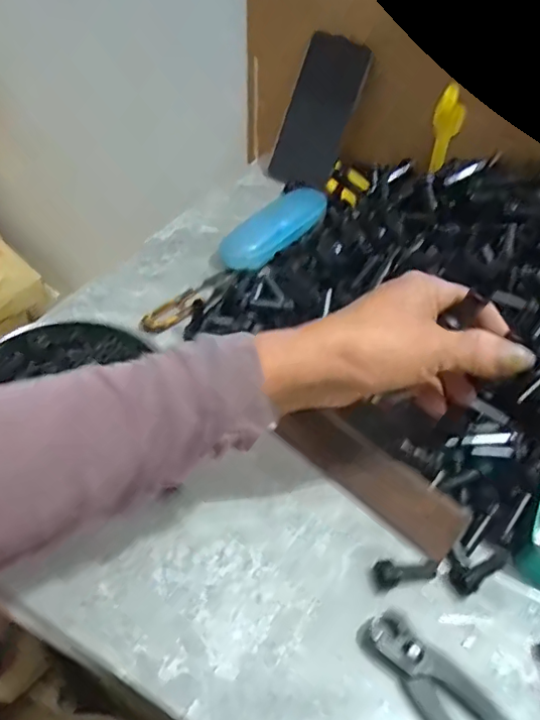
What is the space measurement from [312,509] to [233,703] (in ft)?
0.416

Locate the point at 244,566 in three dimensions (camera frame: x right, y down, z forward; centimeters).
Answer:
(-1.6, 12.8, 35.5)

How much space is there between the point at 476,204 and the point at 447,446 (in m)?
0.255

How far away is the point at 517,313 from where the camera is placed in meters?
0.461

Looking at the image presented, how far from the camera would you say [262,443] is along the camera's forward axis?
416 millimetres

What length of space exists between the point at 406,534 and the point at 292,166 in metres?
0.475

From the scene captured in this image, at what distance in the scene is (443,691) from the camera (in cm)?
31.2

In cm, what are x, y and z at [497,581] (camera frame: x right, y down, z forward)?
(14.5, 14.1, 36.5)

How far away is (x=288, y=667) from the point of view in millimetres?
318

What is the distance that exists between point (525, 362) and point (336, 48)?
0.480m

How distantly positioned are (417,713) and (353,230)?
415 millimetres

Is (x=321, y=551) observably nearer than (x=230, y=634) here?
No

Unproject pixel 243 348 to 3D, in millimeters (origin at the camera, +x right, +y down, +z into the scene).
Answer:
(-13, -6, 281)

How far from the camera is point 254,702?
30.3 centimetres

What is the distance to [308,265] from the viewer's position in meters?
0.562

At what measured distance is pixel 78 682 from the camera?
95.7 cm

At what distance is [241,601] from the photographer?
34.0 cm

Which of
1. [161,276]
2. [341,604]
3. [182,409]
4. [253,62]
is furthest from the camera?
[253,62]

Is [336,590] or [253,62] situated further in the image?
[253,62]

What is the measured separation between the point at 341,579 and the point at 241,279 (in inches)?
11.36

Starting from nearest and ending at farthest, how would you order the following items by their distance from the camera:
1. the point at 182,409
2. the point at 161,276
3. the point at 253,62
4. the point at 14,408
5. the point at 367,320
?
the point at 14,408
the point at 182,409
the point at 367,320
the point at 161,276
the point at 253,62

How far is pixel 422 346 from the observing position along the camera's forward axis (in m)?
0.300

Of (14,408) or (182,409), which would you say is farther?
(182,409)
